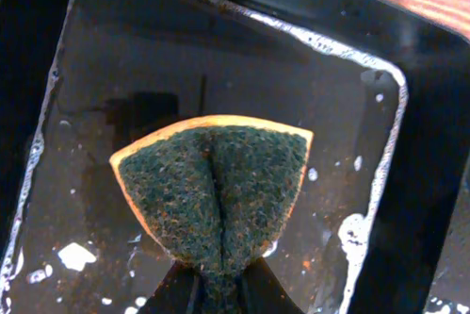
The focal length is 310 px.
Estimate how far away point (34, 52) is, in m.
0.111
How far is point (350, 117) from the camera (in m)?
0.160
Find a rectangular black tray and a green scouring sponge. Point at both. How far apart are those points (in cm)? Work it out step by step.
Rectangular black tray: pixel (438, 59), depth: about 13.9 cm
Green scouring sponge: pixel (210, 173), depth: about 8.0 cm
Gap across the image: about 11.3 cm
Depth gap = 13.9 - 8.0 = 5.9 cm
Distance = sqrt(gap across the image^2 + depth gap^2) = sqrt(11.3^2 + 5.9^2) = 12.7 cm
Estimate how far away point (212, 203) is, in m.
0.078
